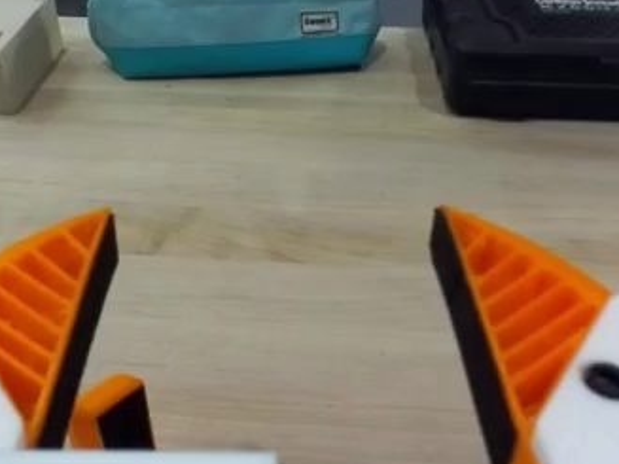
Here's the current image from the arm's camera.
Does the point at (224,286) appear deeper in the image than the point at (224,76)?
No
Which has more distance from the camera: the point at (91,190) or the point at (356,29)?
The point at (356,29) is further away.
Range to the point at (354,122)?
Estimated at 0.517 m.
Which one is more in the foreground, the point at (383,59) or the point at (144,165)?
The point at (144,165) is nearer the lens.
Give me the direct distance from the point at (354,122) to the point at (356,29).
Just about 0.095 m.
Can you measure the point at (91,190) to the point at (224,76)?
0.169 m
